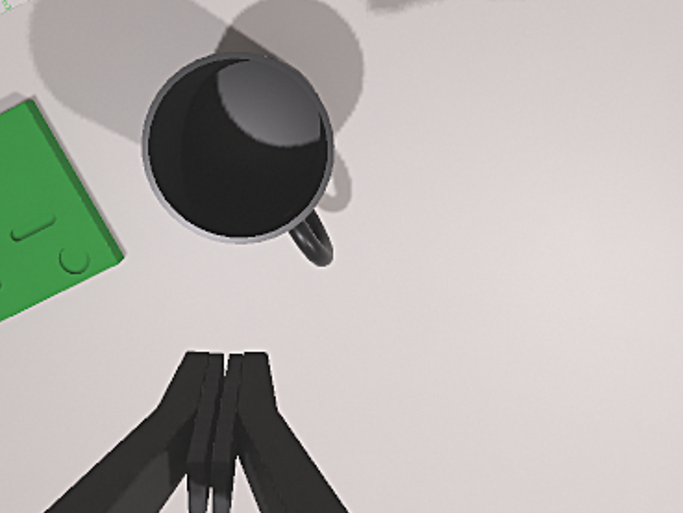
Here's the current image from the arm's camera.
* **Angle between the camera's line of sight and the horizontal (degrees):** 72°
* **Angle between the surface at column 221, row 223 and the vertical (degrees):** 0°
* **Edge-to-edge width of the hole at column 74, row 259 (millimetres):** 20 millimetres
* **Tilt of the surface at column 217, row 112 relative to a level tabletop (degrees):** 0°
